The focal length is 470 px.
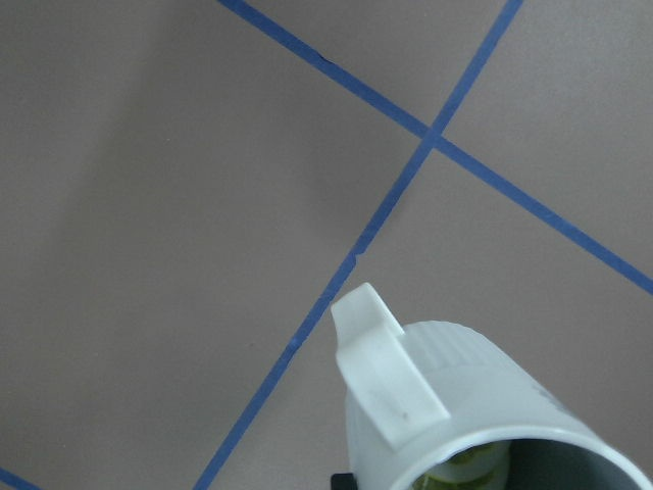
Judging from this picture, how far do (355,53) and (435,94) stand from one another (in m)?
0.064

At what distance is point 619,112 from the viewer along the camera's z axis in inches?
13.89

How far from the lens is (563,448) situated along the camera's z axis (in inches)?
7.24

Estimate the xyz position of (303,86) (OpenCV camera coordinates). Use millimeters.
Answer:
(-17, -115, 338)

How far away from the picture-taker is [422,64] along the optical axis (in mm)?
340

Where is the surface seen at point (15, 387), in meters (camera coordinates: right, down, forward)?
(-0.235, 0.106, 0.357)

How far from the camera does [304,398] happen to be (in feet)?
1.219

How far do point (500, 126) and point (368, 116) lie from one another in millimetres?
98

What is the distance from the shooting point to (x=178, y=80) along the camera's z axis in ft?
1.090

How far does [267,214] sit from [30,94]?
7.23 inches

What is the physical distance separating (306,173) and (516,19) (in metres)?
0.186

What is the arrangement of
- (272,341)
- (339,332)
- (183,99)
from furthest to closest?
(272,341) → (183,99) → (339,332)

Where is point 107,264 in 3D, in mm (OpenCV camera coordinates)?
(-161, 12, 348)

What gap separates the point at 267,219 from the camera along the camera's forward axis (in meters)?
0.350

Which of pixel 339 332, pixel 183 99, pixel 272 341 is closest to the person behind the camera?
pixel 339 332

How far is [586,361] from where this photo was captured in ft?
1.248

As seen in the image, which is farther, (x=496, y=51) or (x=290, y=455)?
(x=290, y=455)

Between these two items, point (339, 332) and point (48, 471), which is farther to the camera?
point (48, 471)

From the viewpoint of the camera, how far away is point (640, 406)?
1.275 feet

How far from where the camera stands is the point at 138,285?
0.351 m

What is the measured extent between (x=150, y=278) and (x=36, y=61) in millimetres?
168

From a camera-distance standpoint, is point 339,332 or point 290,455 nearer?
point 339,332

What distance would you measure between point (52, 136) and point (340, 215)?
211mm
